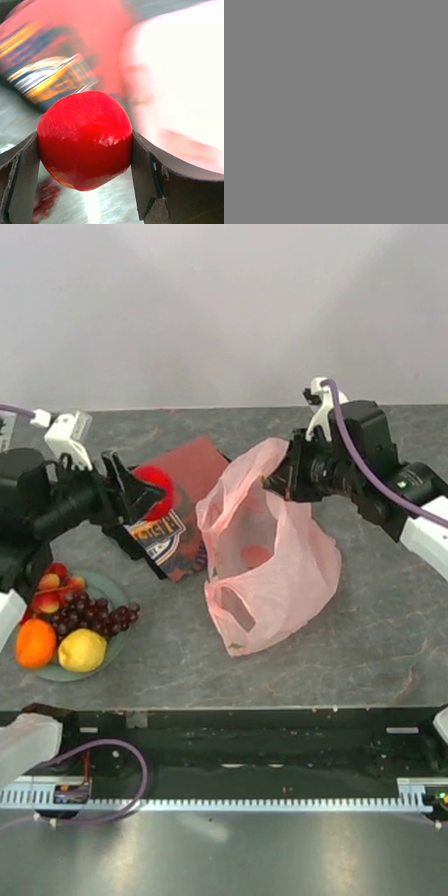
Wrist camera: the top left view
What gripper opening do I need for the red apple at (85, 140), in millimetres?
Approximately 69 mm

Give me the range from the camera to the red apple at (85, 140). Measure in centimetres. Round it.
Approximately 11 cm

